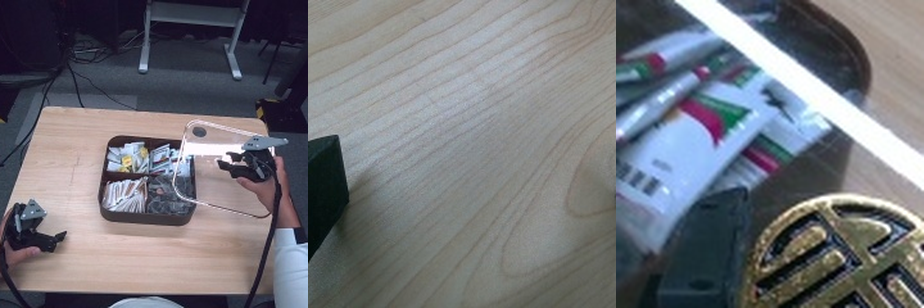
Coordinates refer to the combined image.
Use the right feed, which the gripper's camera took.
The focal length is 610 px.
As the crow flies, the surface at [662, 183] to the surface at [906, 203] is 11.9 centimetres.
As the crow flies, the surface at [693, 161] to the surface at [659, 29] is 10.7 centimetres.
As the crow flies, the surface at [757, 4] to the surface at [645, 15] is 5.6 centimetres.
